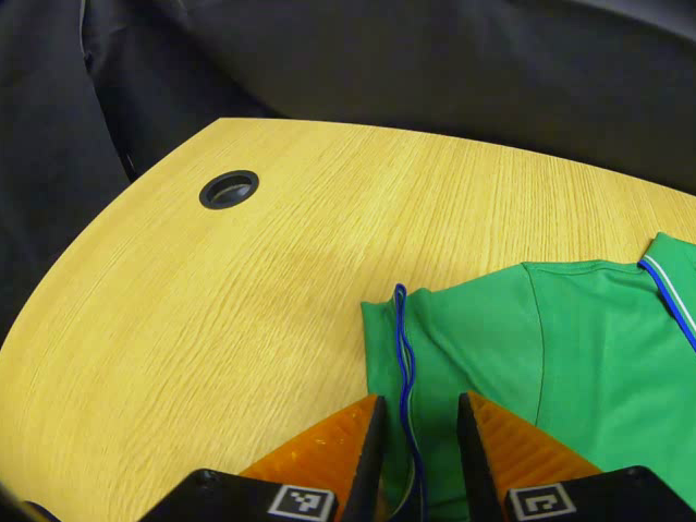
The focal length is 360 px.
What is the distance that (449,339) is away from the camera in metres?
0.166

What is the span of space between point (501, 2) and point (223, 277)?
0.321 meters

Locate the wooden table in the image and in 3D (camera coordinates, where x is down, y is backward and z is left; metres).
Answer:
[203,329], at (0.044, -0.190, 0.087)

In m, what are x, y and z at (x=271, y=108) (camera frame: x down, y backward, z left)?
(-0.201, -0.372, 0.099)

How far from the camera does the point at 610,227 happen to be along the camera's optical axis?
20.8cm

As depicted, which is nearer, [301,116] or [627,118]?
[627,118]

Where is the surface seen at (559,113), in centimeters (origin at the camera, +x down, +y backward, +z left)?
(-15.7, -25.0, -18.6)

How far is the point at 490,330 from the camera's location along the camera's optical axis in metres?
0.166

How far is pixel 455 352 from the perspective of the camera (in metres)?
0.160

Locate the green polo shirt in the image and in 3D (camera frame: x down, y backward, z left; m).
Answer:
[605,374], at (0.069, -0.134, -0.128)

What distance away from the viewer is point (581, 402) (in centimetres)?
12.8

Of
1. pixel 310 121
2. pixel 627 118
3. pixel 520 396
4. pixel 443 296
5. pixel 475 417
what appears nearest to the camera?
pixel 475 417

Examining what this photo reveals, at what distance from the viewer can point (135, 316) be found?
20.1 centimetres

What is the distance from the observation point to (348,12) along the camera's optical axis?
0.816 ft

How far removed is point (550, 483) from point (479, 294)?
12.9 cm

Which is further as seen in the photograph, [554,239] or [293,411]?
[554,239]

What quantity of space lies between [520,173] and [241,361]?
26.5 cm

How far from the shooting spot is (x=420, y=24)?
0.777 feet

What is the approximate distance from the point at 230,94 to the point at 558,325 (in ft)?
1.439
